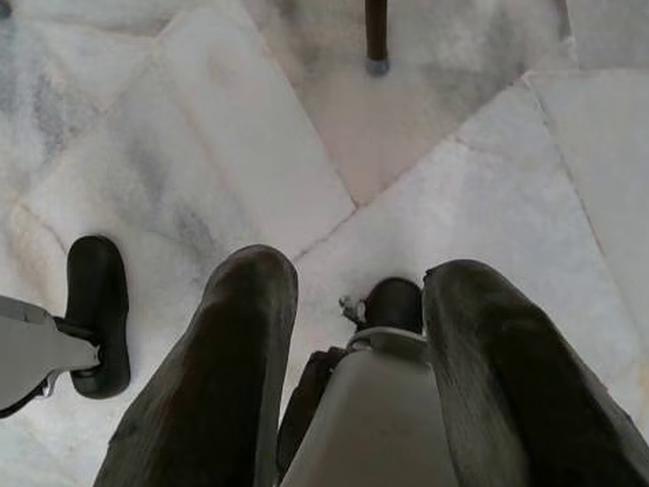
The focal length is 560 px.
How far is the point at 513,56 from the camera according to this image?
61.0cm

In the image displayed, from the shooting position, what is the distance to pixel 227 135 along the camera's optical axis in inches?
25.59

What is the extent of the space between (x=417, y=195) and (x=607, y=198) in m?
0.211

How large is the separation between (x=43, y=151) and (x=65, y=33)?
0.146 meters

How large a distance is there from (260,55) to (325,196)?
0.184 meters

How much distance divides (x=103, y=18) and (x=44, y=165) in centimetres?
19.3

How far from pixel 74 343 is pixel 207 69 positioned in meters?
0.345

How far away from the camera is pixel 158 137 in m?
0.659

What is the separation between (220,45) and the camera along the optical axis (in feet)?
2.122

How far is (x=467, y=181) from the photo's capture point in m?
0.619

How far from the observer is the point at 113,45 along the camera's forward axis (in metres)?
0.660

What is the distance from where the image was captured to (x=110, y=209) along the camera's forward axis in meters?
0.669

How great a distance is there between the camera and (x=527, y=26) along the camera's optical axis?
1.991 feet

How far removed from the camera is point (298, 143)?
64.1 centimetres

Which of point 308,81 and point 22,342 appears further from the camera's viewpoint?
point 308,81

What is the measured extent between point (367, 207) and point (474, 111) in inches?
6.39

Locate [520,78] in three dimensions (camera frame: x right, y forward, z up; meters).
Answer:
(0.221, 0.610, 0.184)

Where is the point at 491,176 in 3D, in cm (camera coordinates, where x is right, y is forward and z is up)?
(19.0, 61.6, 7.5)

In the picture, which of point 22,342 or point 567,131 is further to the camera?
point 567,131

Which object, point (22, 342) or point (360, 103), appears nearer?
point (22, 342)

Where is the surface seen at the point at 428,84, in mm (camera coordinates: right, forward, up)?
(119, 621, 180)
